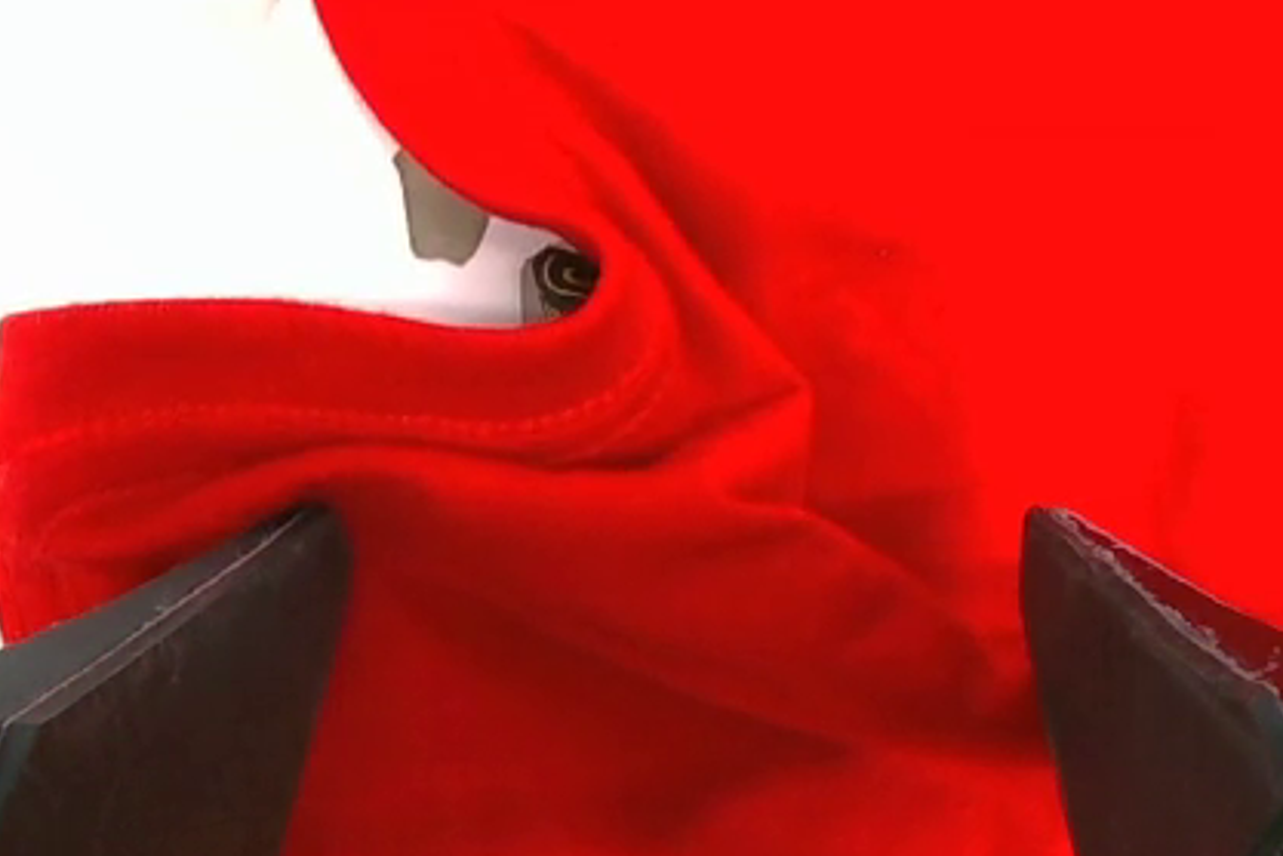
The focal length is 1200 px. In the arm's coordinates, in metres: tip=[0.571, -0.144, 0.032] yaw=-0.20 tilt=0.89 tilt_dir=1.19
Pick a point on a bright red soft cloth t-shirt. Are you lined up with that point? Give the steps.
Bright red soft cloth t-shirt: at (1096, 44)
Going straight down, the gripper lands at: (676, 531)
Gap right in the picture ≈ 0.062 m
Gap up in the picture ≈ 0.068 m
Picture right, in the arm's axes = (cos(yaw), sin(yaw)) = (cos(-0.20), sin(-0.20)) = (0.980, -0.199)
Picture up, in the arm's axes = (-sin(yaw), cos(yaw)) = (0.199, 0.980)
Move = gap right × picture right + gap up × picture up = 0.062 × (0.980, -0.199) + 0.068 × (0.199, 0.980) = (0.074, 0.054) m
Goal = tip + move = (0.571, -0.144) + (0.074, 0.054) = (0.645, -0.090) m
Distance to move = √(0.074² + 0.054²) = 0.092 m
Lined up (within 0.02 m)? 0.092 ≥ 0.02, so no
